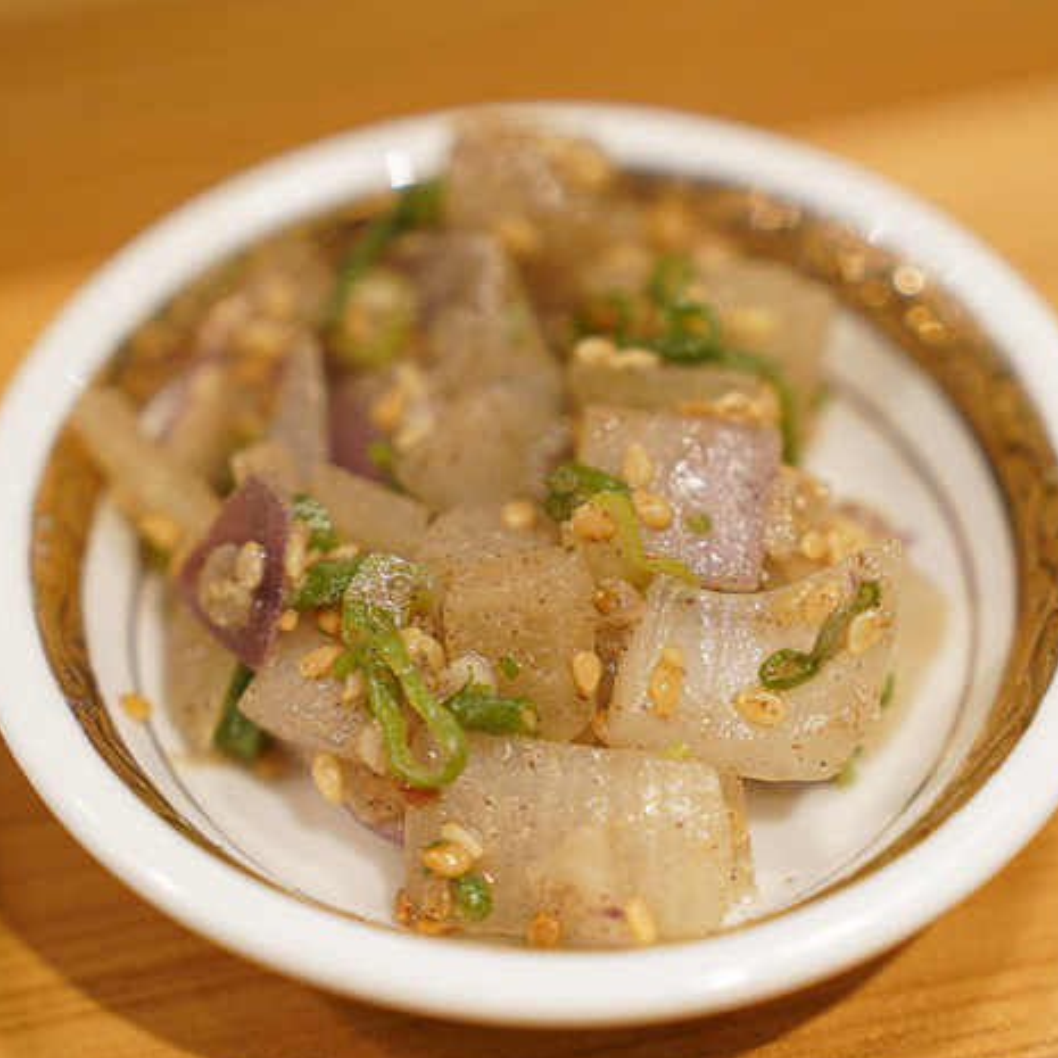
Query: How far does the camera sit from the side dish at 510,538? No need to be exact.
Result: 15 cm.
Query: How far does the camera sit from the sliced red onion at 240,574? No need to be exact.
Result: 15 cm.
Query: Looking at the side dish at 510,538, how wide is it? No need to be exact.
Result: 6 cm.
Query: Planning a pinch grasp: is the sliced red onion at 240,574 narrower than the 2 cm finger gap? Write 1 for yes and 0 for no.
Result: 1
